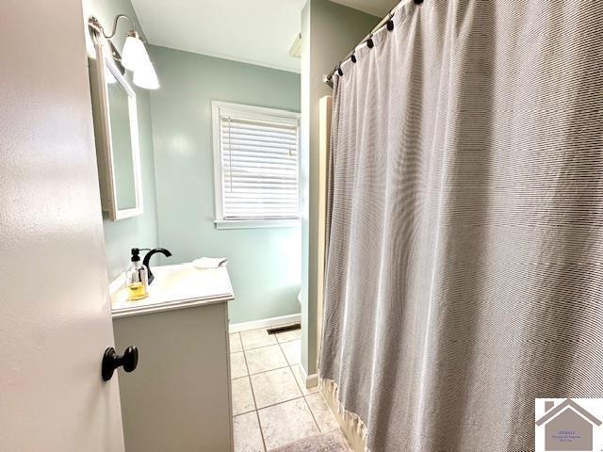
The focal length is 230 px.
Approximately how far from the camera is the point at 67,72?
0.47m

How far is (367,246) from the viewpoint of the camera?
40.8 inches

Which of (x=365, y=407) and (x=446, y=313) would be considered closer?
(x=446, y=313)

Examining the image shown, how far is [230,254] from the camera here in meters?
2.16

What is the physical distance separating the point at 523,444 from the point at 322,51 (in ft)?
5.96

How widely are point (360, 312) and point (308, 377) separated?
911mm

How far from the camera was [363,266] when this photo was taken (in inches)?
41.7

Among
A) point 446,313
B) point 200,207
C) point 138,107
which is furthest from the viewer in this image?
point 200,207

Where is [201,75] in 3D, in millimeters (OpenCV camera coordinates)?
(-824, -1235, 1930)

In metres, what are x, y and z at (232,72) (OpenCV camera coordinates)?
(-0.59, -1.31, 2.01)

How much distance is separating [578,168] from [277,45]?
6.58ft

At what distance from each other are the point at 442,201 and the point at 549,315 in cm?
33

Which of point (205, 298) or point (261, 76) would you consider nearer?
point (205, 298)

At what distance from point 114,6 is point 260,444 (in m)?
2.40

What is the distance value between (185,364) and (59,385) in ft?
2.33

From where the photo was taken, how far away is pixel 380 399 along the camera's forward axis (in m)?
0.91

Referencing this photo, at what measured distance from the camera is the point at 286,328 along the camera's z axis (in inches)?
93.8

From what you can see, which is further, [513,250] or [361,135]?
[361,135]

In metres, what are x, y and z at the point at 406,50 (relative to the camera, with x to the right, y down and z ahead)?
(0.37, -0.62, 0.82)

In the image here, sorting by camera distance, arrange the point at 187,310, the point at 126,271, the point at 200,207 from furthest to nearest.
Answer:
the point at 200,207 → the point at 126,271 → the point at 187,310

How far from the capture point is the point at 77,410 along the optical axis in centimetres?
46

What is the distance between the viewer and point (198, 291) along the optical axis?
1.09 metres

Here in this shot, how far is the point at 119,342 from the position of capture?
0.94 meters
